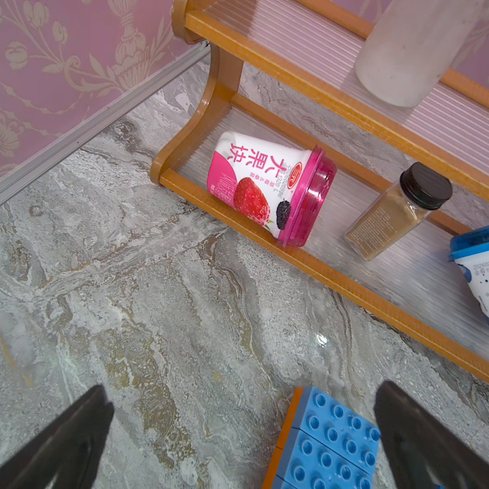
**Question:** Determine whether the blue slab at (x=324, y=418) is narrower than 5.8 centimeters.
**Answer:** Yes.

